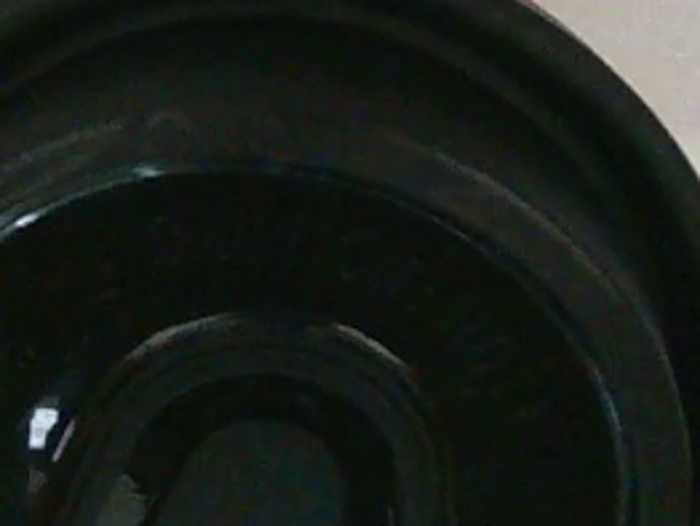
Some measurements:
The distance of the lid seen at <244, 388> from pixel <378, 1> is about 3.3 centimeters.
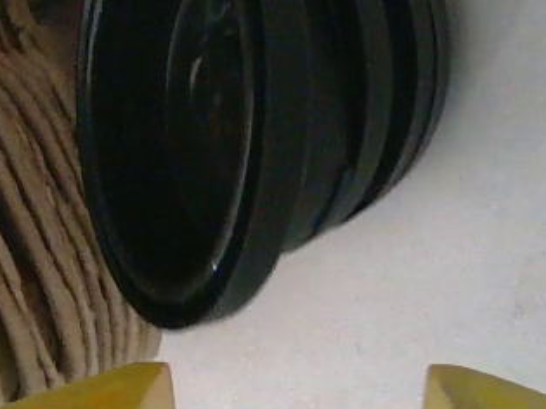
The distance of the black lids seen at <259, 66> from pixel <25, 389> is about 11.0 centimeters.
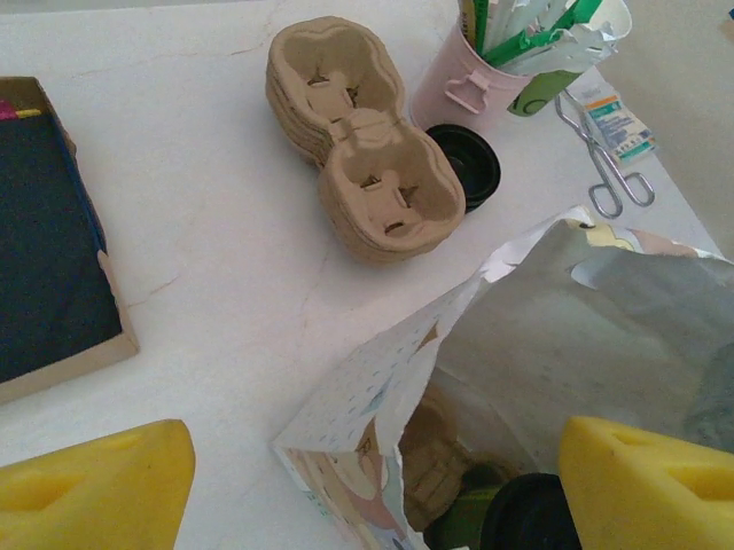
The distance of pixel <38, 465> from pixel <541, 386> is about 26.7 centimeters.
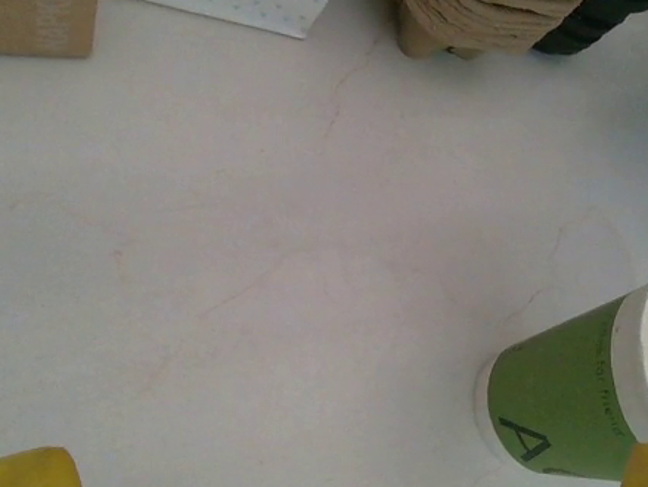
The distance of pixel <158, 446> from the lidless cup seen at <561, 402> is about 16.2 centimeters.
